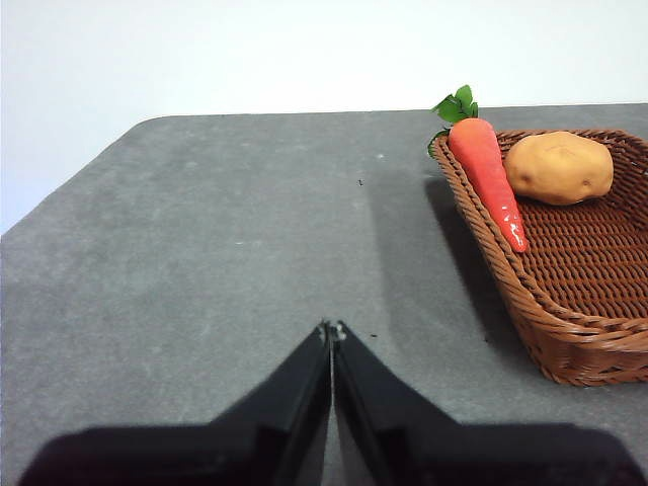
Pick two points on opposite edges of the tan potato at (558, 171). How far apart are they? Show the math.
True span ≈ 6.6 cm
Edges: (558, 132), (558, 205)
Apparent span = 205 - 132 = 73 px
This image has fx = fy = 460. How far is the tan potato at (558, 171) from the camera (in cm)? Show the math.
Distance = focal length × true span / apparent span = 460 × 6.6 / 73 = 41.6 cm
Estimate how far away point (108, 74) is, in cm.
73.6
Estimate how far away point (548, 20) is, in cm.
69.9
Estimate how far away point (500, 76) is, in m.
0.745
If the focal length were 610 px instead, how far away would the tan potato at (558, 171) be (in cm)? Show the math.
Distance = focal length × true span / apparent span = 610 × 6.6 / 73 = 55.2 cm
